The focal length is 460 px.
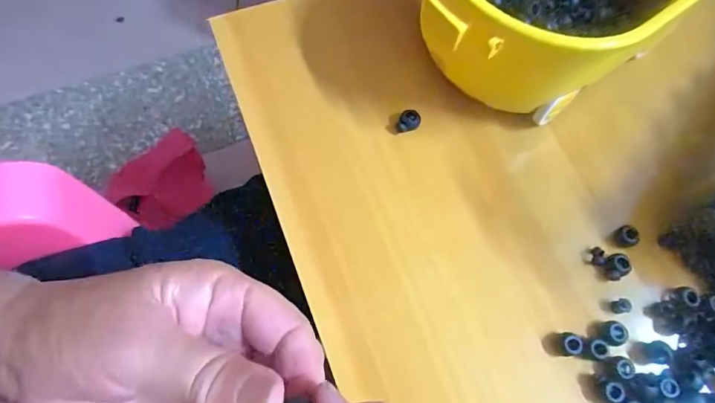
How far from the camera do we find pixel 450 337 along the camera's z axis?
1.045 ft

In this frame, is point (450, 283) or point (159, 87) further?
point (159, 87)

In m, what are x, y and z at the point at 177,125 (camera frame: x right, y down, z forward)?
(-0.373, -0.158, 0.954)

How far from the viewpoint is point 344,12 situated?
14.43 inches

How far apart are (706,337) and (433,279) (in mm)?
177

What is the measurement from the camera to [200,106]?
97.8cm

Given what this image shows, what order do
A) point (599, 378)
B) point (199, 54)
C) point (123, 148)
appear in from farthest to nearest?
point (199, 54) > point (123, 148) > point (599, 378)

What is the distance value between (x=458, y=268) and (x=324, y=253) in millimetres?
117

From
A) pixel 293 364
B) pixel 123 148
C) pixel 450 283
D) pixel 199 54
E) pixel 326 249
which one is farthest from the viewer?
pixel 199 54

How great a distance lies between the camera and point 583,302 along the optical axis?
31.5cm

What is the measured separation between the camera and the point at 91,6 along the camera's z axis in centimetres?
164.7

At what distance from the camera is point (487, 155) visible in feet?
1.162

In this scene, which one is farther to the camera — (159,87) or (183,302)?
(159,87)

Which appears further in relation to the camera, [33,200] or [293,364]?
[33,200]

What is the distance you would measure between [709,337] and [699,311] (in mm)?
17

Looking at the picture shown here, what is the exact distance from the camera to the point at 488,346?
306 mm

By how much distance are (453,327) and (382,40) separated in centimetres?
21.8

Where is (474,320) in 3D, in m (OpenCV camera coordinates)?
(0.081, 0.082, 0.319)

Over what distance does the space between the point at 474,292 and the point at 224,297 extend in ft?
0.654

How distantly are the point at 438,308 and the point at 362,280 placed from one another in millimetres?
67

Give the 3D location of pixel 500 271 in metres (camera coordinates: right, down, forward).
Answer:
(0.102, 0.050, 0.329)

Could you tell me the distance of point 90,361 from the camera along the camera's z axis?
6.29 inches

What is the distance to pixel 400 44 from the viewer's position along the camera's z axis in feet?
1.130
